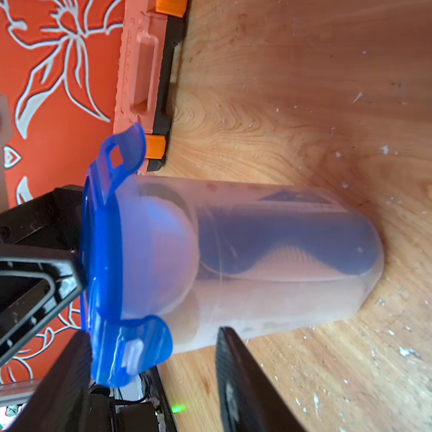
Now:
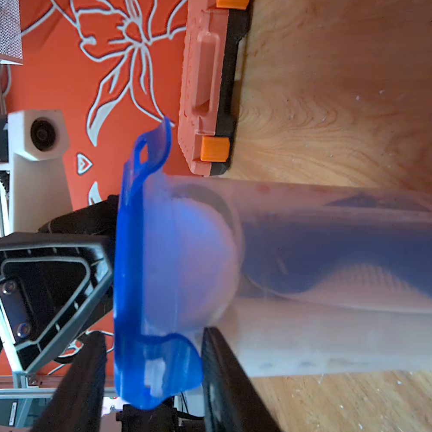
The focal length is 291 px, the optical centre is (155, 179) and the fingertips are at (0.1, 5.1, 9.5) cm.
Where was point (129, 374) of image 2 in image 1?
[107, 357]
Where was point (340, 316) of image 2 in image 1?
[273, 288]
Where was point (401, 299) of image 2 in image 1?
[312, 271]
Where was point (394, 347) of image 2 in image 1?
[307, 309]
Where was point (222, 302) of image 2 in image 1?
[187, 285]
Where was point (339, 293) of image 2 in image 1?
[272, 271]
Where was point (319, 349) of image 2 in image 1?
[257, 316]
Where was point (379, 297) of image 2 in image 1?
[298, 271]
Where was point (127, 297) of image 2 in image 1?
[107, 287]
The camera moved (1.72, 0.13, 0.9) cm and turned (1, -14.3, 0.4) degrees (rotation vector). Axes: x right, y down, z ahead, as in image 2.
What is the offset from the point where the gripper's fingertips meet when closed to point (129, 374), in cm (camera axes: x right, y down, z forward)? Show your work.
In image 1: (107, 357)
Lens distortion: small
With the camera's turn undone = (107, 357) rotated by (-1, 14.3, -0.4) degrees = (181, 362)
Disparity in x = 181 - 129 = 52 px
Pixels from centre = 181 - 155 = 26 px
Depth = (focal length · move right - pixels from centre · move ahead) / disparity = (291 · 1.72 - 26 · 0.9) / 52 = (500.52 - 23.4) / 52 = 477.12 / 52 = 9.2 cm
Right of the camera ≈ -0.8 cm
Down from the camera ≈ 5.8 cm
From the fingertips = (right, down, depth) - fingertips = (-0.8, 5.8, 9.2) - (0.1, 5.1, 9.5) = (-0.9, 0.7, -0.3) cm
Would closing now pinch that exact spot? yes
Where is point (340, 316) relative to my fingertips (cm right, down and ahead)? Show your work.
In image 1: (273, 288)
Lens distortion: small
With the camera's turn undone = (273, 288) rotated by (-1, 14.3, -0.4) degrees = (372, 310)
Disparity in x = 372 - 340 = 32 px
Pixels from centre = 372 - 155 = 217 px
Depth = (focal length · move right - pixels from centre · move ahead) / disparity = (291 · 1.72 - 217 · 0.9) / 32 = (500.52 - 195.3) / 32 = 305.22 / 32 = 9.5 cm
Right of the camera ≈ 6.1 cm
Down from the camera ≈ 4.2 cm
From the fingertips = (right, down, depth) - fingertips = (6.1, 4.2, 9.5) - (0.1, 5.1, 9.5) = (6.0, -0.9, 0.0) cm
Would closing now pinch that exact spot? no
